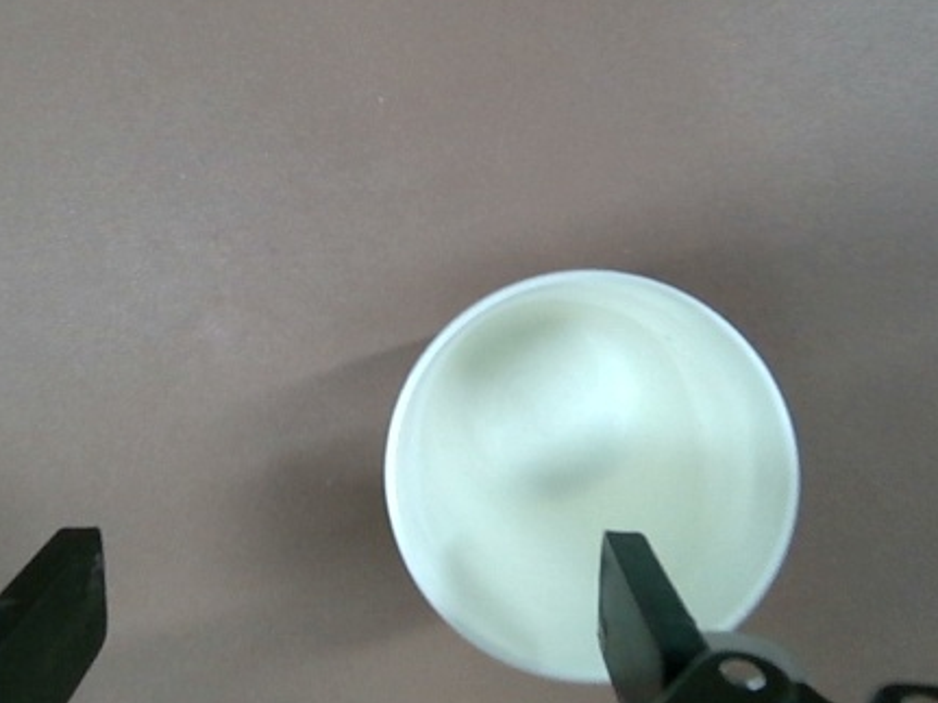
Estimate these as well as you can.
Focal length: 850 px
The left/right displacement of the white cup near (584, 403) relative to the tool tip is 0.058 m right.
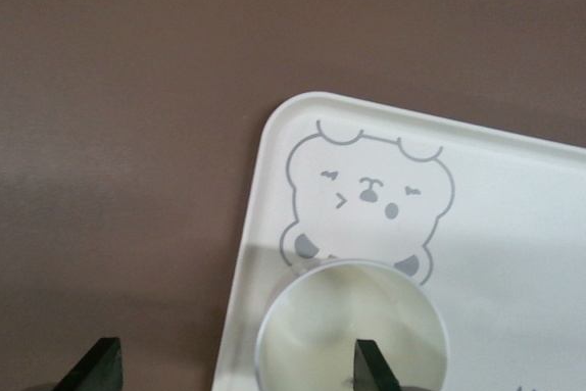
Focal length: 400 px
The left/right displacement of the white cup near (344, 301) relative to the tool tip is 0.058 m right.
